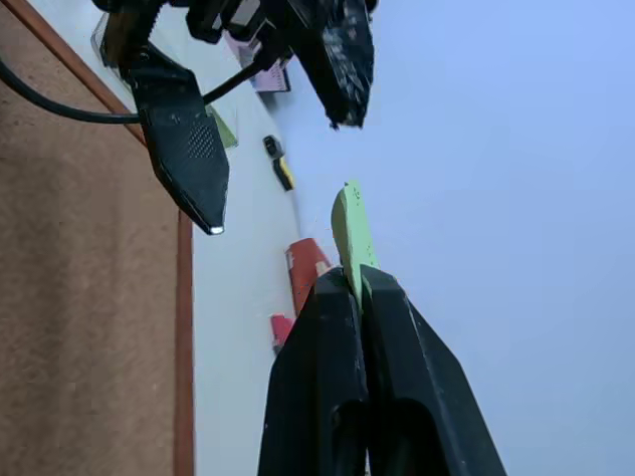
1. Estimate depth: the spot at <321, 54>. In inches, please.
It's about 5 in away.
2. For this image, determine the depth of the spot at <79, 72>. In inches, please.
The camera is 10 in from the spot at <79, 72>.
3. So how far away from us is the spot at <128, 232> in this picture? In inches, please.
Looks like 10 in.
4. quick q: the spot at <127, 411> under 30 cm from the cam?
Yes
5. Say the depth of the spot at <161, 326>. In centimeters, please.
It's roughly 26 cm from the lens.
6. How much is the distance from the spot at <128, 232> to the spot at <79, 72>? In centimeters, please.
It comes to 11 cm.
